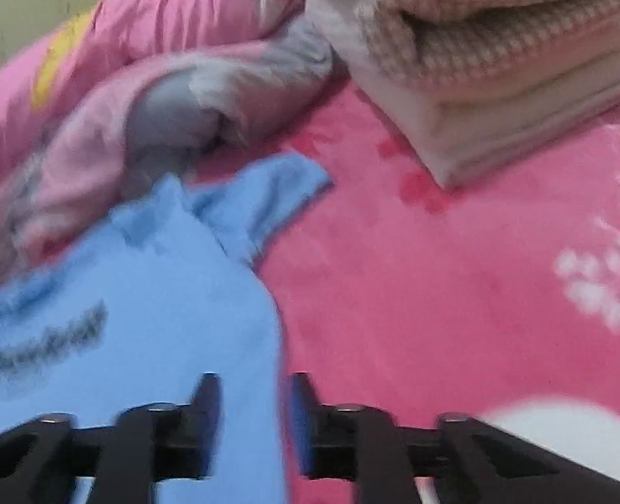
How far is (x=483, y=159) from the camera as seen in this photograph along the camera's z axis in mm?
342

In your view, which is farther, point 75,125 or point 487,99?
point 75,125

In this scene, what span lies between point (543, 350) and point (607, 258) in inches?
2.66

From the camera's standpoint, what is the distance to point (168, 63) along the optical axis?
50.8 centimetres

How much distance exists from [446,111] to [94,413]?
325 millimetres

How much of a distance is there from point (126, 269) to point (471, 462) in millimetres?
444

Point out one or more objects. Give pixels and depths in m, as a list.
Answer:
- crumpled pink duvet (129, 95): 0.513 m
- blanket (489, 279): 0.256 m

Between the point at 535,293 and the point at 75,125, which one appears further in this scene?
the point at 75,125

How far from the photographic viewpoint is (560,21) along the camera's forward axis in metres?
0.28

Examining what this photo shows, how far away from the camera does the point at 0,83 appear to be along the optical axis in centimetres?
56.4

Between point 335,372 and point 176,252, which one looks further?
point 176,252

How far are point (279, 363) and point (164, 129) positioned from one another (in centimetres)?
36.9

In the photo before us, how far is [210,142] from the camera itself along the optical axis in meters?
0.59

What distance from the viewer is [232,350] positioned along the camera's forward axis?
0.961ft

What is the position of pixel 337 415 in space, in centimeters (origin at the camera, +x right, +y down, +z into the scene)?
(0.6, 3.4, 9.7)

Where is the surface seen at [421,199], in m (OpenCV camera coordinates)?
(0.083, -0.039, 0.354)

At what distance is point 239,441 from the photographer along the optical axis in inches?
9.18

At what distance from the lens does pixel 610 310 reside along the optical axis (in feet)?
0.66
